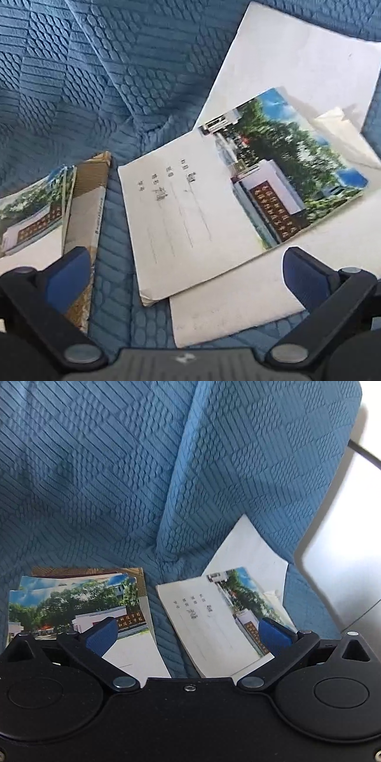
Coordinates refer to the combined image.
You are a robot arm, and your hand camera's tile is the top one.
<question>how far the brown-edged book near (86, 216) from the larger white sheet near (304, 59)
Measure in cm. Leave out the unit.</question>
<answer>28.6</answer>
<question>Tell me if the white notebook near (181, 220) would slide into a 9 cm opening without touching the sides.</question>
<answer>nope</answer>
<question>Which of the blue quilted cover near (68, 31) and the white notebook near (181, 220) is at the front, depth-wise?</question>
<answer>white notebook</answer>
<question>What is the true 3D distance from the white notebook near (181, 220) to the blue quilted cover near (68, 31) (cm)? Leave out the unit.</question>
<answer>23.9</answer>
